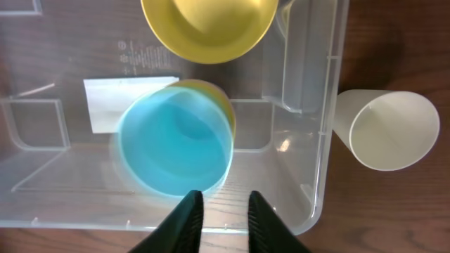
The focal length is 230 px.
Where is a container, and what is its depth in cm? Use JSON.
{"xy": [72, 41], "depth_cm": 27.3}
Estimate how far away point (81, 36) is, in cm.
27.1
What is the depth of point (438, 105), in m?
0.278
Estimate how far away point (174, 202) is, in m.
0.153
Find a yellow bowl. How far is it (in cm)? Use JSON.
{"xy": [209, 30], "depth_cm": 24.4}
